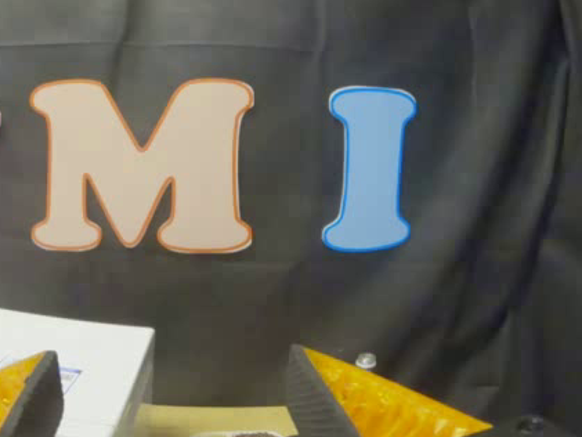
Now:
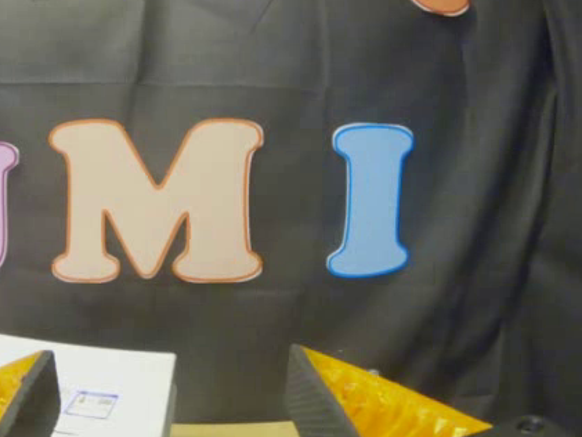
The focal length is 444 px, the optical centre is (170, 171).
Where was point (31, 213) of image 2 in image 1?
[13, 179]
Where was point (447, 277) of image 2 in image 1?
[451, 255]
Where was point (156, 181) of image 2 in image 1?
[140, 144]
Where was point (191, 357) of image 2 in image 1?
[171, 332]
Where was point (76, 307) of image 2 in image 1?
[55, 277]
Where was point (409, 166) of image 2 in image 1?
[412, 134]
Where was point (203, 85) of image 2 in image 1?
[192, 44]
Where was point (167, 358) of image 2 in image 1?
[145, 333]
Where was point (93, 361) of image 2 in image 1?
[65, 334]
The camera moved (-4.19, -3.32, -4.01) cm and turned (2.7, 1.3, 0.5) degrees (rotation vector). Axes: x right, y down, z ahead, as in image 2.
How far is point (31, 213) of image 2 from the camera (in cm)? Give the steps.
Match in image 1: (13, 179)
Lens distortion: too large to triangulate
Depth by eye ≈ 78.0 cm
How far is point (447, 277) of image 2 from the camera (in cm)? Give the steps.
Match in image 1: (451, 255)
Lens distortion: too large to triangulate
Depth by eye ≈ 71.7 cm
